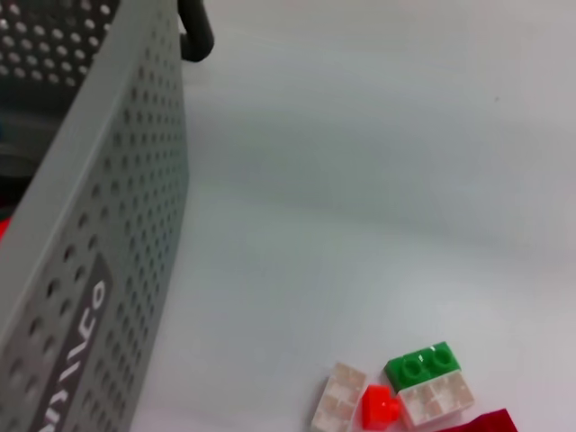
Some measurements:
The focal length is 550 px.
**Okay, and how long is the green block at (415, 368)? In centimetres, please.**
3.2cm

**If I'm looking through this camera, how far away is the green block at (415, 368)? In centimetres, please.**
25.0cm

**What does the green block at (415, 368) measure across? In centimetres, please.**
1.3cm

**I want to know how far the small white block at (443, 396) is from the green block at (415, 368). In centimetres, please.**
1.6cm

